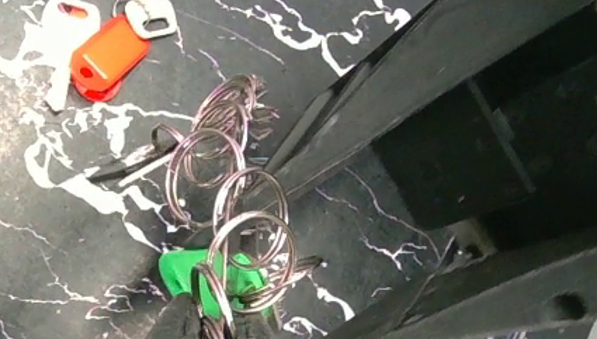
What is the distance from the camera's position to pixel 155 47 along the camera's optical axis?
0.975 ft

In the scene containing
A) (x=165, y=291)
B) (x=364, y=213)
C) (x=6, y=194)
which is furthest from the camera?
(x=364, y=213)

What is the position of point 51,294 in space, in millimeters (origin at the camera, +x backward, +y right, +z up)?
(-253, -109, -55)

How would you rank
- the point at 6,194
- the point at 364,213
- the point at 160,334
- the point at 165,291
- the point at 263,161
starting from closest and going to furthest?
1. the point at 160,334
2. the point at 6,194
3. the point at 165,291
4. the point at 263,161
5. the point at 364,213

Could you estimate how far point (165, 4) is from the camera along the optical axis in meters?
0.30

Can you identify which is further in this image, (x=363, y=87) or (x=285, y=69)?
(x=285, y=69)

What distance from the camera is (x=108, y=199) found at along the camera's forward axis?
10.75 inches

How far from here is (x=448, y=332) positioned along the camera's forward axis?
0.522 ft

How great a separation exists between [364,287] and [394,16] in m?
0.16

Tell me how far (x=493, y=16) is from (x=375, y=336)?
83 mm

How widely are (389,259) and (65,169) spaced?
0.597ft

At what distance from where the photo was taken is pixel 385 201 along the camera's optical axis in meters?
0.35

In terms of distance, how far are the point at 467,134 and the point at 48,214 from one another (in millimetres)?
178

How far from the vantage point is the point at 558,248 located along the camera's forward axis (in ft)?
0.53

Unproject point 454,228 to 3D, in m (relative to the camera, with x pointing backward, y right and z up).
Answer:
(-0.211, 0.052, -0.020)

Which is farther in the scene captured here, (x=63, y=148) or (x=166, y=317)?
(x=63, y=148)

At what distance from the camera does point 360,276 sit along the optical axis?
334mm

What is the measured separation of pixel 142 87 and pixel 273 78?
0.236 ft

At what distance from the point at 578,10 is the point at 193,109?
0.19 meters

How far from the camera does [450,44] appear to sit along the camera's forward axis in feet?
0.50

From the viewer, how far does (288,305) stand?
30.9 cm

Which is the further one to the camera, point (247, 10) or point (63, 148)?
point (247, 10)

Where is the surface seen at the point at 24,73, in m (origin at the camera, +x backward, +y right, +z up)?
(-0.264, -0.122, 0.043)
